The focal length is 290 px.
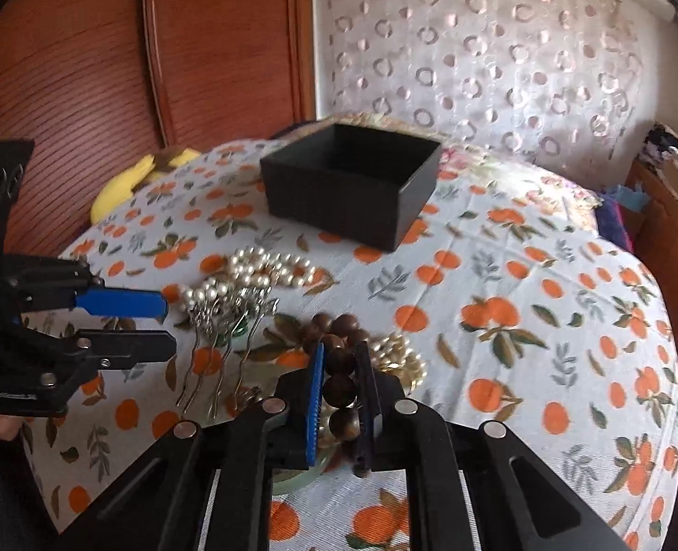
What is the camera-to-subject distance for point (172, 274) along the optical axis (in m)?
0.212

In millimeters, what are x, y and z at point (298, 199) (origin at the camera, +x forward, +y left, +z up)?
(231, 33, 63)

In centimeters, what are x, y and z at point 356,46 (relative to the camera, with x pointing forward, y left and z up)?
(164.8, -13.2, 171.3)

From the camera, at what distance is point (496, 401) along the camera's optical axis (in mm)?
133

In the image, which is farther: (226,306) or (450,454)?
(226,306)

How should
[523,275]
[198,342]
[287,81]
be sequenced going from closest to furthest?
[198,342]
[523,275]
[287,81]

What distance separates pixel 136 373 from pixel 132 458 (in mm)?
59

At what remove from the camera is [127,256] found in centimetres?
23.4

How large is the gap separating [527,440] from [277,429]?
5.29 inches

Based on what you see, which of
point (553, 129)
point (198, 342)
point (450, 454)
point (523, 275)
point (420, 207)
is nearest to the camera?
point (450, 454)

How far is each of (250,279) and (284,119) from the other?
50.65 inches

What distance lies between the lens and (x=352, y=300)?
0.189 meters

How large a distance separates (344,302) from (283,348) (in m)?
0.050

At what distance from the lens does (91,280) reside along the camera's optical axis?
12.7cm

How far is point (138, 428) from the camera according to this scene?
4.77 inches

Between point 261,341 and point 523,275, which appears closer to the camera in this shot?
point 261,341

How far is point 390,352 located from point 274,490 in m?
0.096

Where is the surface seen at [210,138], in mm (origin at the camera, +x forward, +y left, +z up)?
(905, 473, 506)

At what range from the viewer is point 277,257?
21.3 centimetres

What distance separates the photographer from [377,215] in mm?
201

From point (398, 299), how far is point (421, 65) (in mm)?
2073

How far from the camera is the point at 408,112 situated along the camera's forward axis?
1.847 meters

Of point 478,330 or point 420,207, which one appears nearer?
point 478,330
